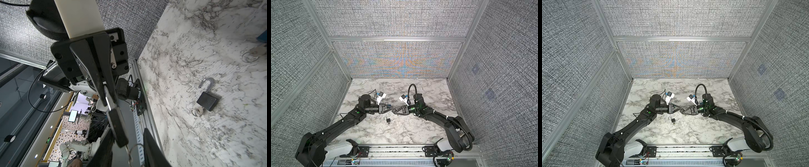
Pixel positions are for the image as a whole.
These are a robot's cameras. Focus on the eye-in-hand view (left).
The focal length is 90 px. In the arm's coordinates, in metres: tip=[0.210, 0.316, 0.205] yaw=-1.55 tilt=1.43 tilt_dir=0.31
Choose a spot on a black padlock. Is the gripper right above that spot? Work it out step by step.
Black padlock: pixel (117, 127)
Going straight down, the gripper lands at: (229, 150)
Offset right in the picture ≈ 0.020 m, after correcting for the viewing angle (in raw pixels, the point is left of the landing spot)
Offset up in the picture ≈ -0.003 m
Picture right, in the arm's axes = (cos(yaw), sin(yaw)) = (cos(-1.55), sin(-1.55)) = (0.021, -1.000)
Picture up, in the arm's axes = (-sin(yaw), cos(yaw)) = (1.000, 0.021)
Move = offset right · picture right + offset up · picture up = 0.020 · (0.021, -1.000) + (-0.003) · (1.000, 0.021) = (-0.003, -0.020) m
Target = tip + move = (0.210, 0.316) + (-0.003, -0.020) = (0.207, 0.296) m
Length of the move = √((-0.003)² + (-0.020)²) = 0.02022 m
Lined up (within 0.02 m)? 0.02022 ≥ 0.02, so no
